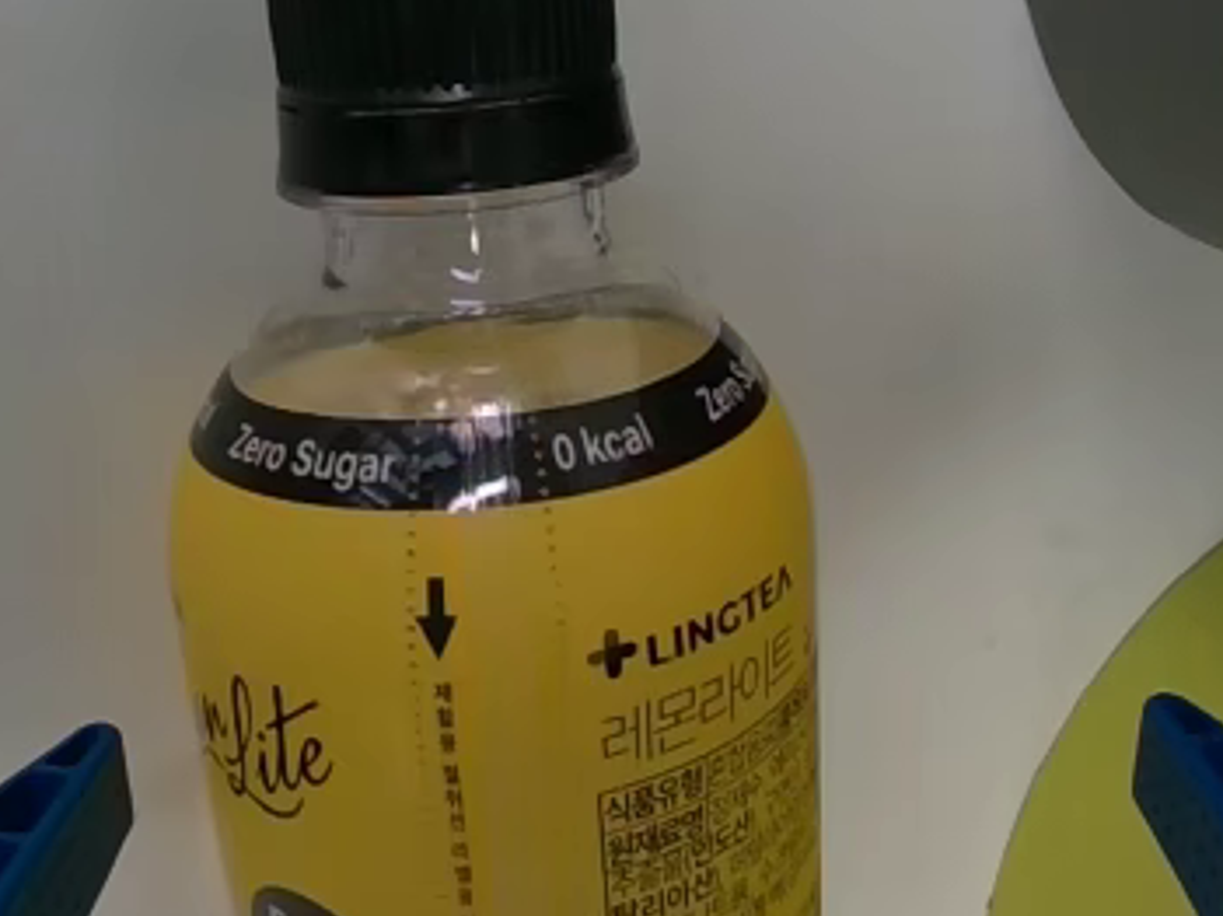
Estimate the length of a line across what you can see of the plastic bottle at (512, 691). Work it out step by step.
True span ≈ 5.8 cm
Endpoints: (189, 698), (814, 685)
Span in pixels = √((814 - 189)² + (698 - 685)²) = 625 px
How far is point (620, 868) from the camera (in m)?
0.117
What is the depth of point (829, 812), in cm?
22.4
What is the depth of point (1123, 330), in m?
0.229
